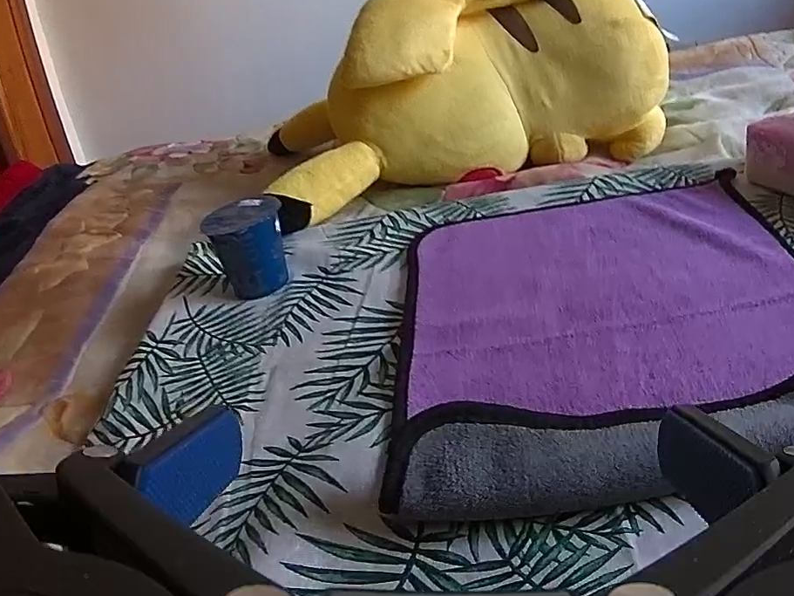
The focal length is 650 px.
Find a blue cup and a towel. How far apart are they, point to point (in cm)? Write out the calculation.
Blue cup: at (247, 247), depth ≈ 48.4 cm
Towel: at (587, 292), depth ≈ 43.2 cm
Difference in the image plane ≈ 25.1 cm
Depth difference = 48.4 − 43.2 = 5.2 cm
Total distance = √(difference in the image plane² + depth difference²) = √(25.1² + 5.2²) = 25.6 cm
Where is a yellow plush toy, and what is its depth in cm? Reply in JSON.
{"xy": [498, 75], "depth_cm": 66.2}
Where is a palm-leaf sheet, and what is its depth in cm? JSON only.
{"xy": [291, 355], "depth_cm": 42.9}
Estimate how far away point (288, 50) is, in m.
1.627
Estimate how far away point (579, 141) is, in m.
0.691
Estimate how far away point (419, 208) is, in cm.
60.3
